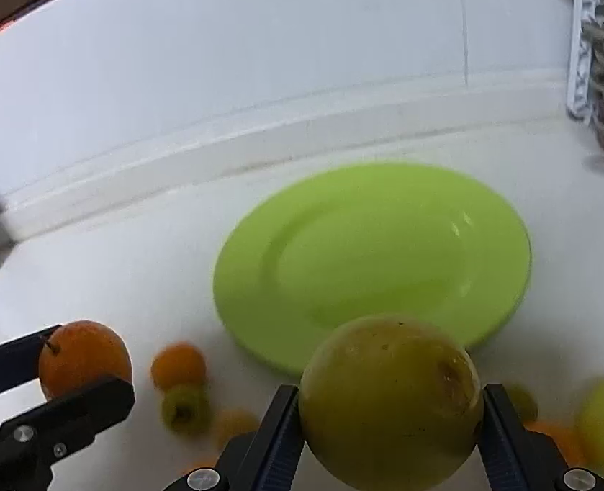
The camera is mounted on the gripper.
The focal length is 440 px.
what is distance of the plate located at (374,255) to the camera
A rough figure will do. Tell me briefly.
311 millimeters or so.
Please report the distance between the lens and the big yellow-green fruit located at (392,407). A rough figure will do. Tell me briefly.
Its depth is about 89 millimeters.
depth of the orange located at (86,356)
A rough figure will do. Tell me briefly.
Close to 148 millimeters.
